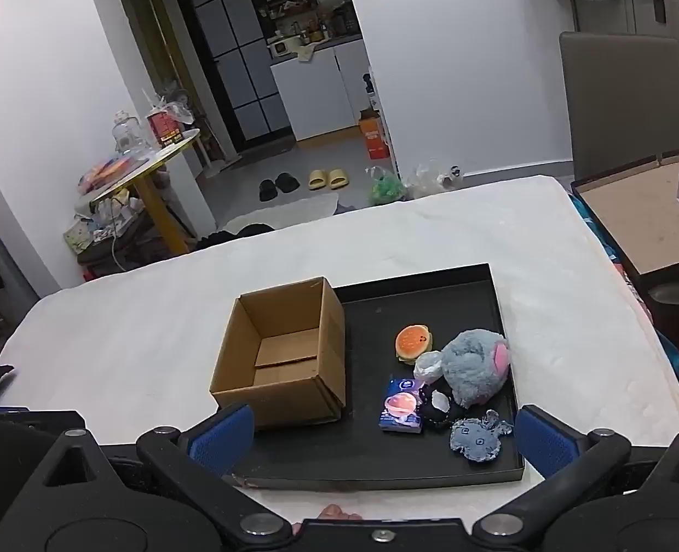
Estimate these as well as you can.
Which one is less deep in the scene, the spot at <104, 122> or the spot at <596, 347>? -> the spot at <596, 347>
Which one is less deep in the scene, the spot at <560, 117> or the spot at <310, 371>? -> the spot at <310, 371>
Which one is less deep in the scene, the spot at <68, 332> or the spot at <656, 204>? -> the spot at <656, 204>
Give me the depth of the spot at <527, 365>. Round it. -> 47 centimetres
